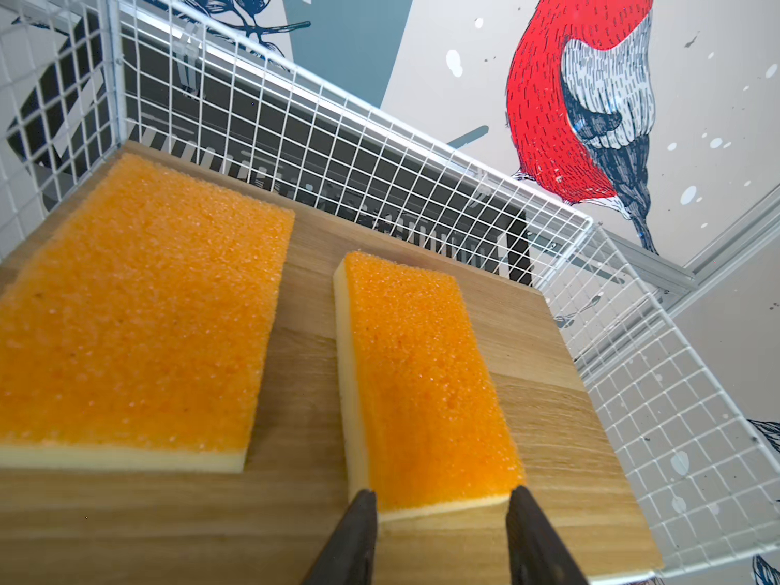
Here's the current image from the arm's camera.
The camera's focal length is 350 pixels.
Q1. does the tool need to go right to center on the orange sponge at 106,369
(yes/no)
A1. No.

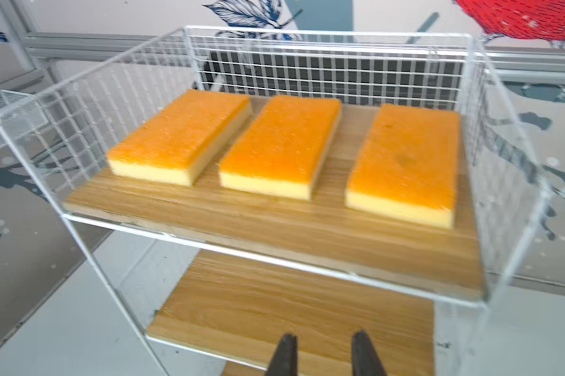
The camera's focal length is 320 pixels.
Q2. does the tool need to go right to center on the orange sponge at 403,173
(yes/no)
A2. Yes.

